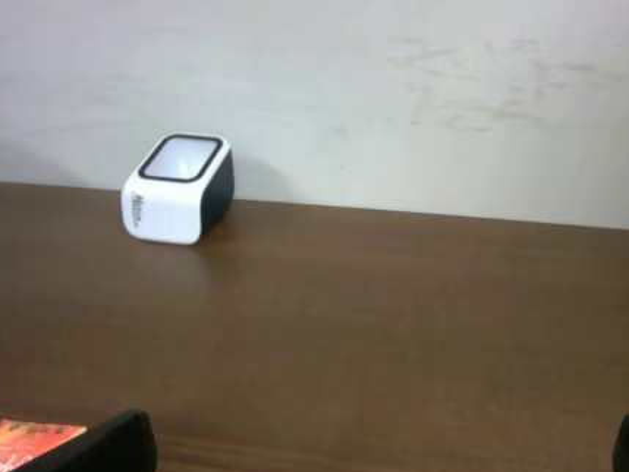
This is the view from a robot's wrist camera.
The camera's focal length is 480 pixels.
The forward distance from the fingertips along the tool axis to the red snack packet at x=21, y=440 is 120 mm.
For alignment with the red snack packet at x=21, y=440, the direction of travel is left.
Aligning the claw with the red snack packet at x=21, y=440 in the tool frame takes 198 mm left and 124 mm down.
